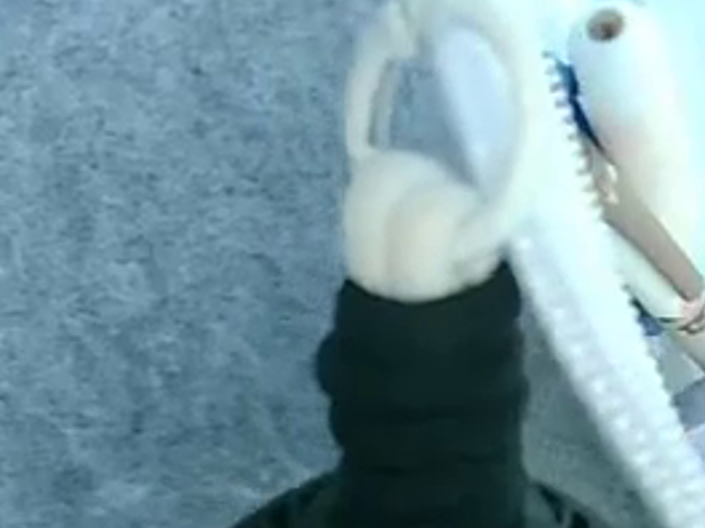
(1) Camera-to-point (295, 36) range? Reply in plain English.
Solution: From the viewpoint of this photo, point (295, 36) is 31.6 cm away.
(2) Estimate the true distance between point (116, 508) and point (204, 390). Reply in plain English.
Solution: The distance of point (116, 508) from point (204, 390) is about 3.1 cm.
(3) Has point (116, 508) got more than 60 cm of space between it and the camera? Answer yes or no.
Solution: No.
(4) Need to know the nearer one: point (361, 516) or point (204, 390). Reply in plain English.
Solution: Checking point (361, 516) against point (204, 390), the one with less depth is point (361, 516).
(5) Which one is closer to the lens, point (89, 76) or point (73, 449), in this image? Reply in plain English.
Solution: For point (89, 76) versus point (73, 449), closer to the camera is point (73, 449).
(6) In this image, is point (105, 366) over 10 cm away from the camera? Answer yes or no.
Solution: Yes.
